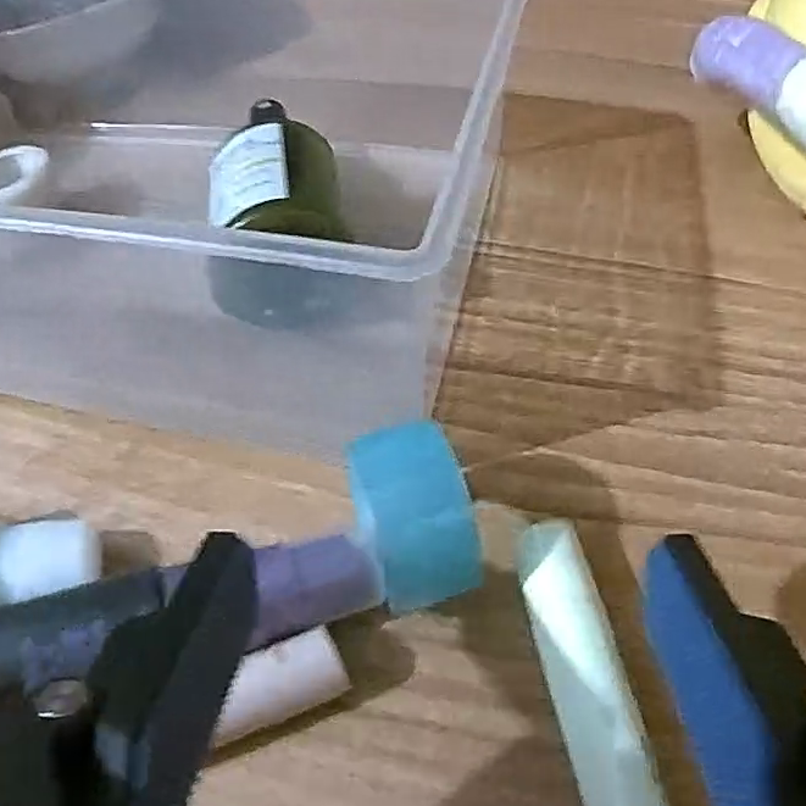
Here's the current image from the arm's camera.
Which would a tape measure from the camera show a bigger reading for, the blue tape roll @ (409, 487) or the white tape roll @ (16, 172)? the white tape roll
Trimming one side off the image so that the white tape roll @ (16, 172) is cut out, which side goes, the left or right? left
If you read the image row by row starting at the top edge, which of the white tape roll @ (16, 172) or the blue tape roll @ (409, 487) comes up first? the white tape roll
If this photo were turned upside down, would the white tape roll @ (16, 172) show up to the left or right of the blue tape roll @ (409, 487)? right
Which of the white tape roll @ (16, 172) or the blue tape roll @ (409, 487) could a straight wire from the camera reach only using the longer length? the white tape roll
